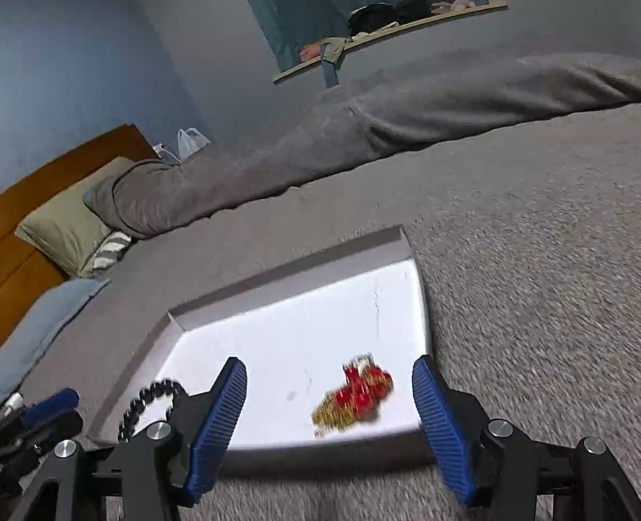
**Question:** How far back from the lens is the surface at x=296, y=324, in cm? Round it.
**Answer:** 29 cm

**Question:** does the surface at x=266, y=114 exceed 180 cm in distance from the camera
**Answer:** yep

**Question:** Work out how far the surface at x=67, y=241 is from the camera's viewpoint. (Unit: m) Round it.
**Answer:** 1.03 m

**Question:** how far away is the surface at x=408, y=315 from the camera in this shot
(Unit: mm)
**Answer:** 233 mm

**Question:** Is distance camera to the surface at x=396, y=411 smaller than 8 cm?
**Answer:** nope

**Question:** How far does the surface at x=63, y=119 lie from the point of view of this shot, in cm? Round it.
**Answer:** 130 cm

